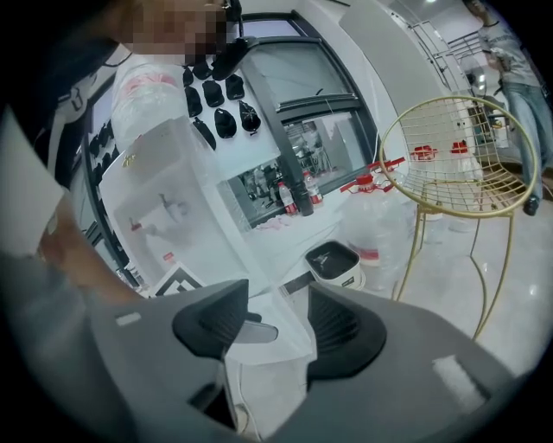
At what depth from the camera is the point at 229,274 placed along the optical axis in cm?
30.4

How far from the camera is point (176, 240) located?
0.26 m

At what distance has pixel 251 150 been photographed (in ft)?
2.76

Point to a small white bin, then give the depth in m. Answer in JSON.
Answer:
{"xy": [333, 260], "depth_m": 0.630}

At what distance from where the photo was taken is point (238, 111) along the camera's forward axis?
0.75m

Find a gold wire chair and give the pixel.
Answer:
(450, 155)

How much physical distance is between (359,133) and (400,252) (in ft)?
3.85

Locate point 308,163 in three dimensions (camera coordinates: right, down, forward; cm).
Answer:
(21.6, -44.0, 96.5)

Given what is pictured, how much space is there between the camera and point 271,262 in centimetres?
64.5

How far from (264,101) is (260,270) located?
1.00 meters

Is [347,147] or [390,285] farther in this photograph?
[347,147]

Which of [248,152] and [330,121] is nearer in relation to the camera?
[248,152]

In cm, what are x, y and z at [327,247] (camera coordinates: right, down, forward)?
(25.7, 15.0, 67.7)

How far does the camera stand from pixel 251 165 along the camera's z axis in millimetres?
867

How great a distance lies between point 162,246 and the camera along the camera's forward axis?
255 mm

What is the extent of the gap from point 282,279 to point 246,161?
31.07 inches

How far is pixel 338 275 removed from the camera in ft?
1.49

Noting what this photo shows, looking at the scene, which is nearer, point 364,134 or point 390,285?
point 390,285

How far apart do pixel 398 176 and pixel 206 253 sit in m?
0.78
